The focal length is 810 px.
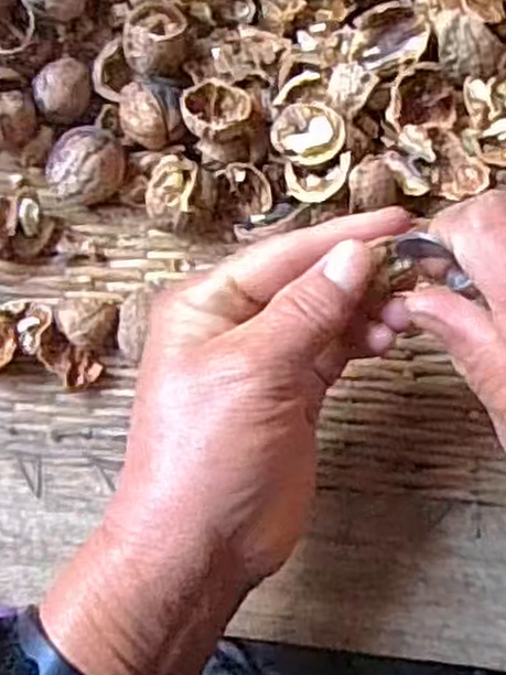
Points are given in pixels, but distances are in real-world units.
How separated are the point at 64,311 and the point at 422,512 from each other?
0.545 feet

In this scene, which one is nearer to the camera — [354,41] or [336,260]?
[336,260]

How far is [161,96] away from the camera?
34.7cm

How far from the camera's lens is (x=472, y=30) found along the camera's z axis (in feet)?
1.061

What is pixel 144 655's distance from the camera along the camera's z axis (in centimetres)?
24.3

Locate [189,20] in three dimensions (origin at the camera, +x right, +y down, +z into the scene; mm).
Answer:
(-30, -149, 368)

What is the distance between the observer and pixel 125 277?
14.36 inches

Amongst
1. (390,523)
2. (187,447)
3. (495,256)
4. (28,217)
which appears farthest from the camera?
(28,217)

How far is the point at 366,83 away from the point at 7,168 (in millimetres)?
171

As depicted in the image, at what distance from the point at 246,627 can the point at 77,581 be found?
0.323ft

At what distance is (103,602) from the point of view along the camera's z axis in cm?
24.0

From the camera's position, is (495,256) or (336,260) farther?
(336,260)

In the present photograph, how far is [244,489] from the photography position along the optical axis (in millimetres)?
237

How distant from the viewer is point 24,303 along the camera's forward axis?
0.355 metres

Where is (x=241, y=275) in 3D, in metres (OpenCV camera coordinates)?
(-0.004, -0.020, 0.263)

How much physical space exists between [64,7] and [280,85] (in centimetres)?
10.6

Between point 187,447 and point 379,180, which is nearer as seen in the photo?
point 187,447

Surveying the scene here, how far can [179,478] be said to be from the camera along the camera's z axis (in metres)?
0.237

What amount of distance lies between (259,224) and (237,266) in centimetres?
9.0

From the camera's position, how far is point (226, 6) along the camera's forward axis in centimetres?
36.4

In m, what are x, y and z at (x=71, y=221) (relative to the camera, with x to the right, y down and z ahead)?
(-0.085, -0.054, 0.372)

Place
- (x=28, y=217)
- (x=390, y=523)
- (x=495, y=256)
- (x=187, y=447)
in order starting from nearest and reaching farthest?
(x=495, y=256) < (x=187, y=447) < (x=390, y=523) < (x=28, y=217)

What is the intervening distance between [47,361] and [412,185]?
17.2cm
